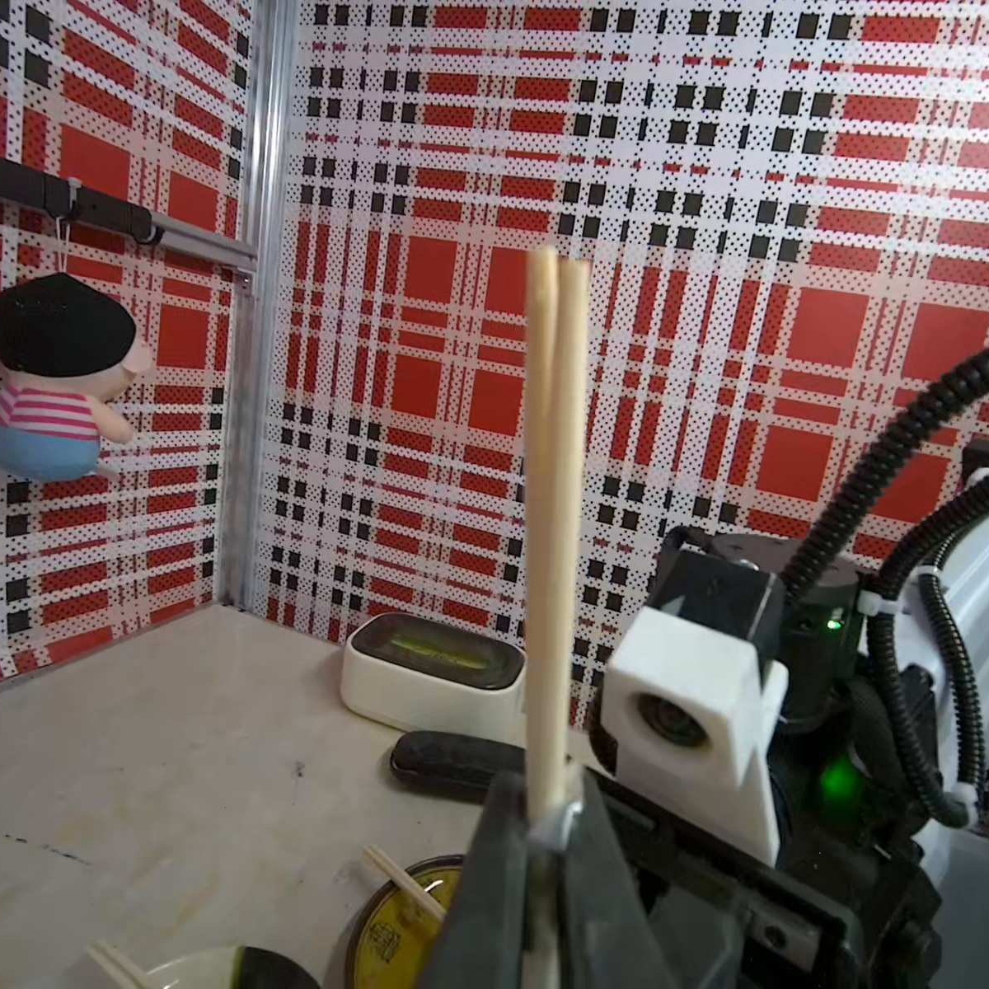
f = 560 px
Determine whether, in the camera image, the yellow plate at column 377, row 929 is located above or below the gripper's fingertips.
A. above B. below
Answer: B. below
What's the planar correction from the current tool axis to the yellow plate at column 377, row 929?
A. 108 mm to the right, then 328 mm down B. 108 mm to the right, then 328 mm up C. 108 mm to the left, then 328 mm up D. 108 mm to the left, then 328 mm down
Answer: D. 108 mm to the left, then 328 mm down
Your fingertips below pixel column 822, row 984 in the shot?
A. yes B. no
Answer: B. no
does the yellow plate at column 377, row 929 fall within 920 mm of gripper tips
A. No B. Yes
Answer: B. Yes
